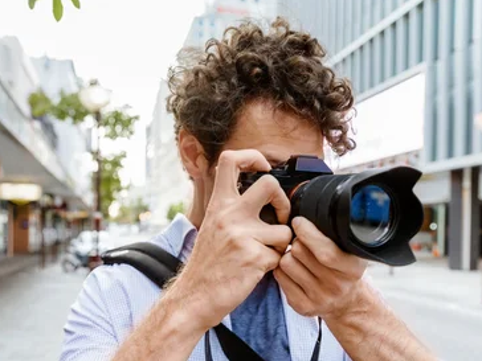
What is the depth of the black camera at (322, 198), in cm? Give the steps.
Endpoints: (239, 192), (423, 212)
Actual span ≈ 31.5 cm
Span in the image = sqrt((423 - 239)^2 + (212 - 192)^2) = 185 px
Focal length ≈ 510 px
Distance = focal length * actual span / span in the image = 510 * 31.5 / 185 = 86.8 cm
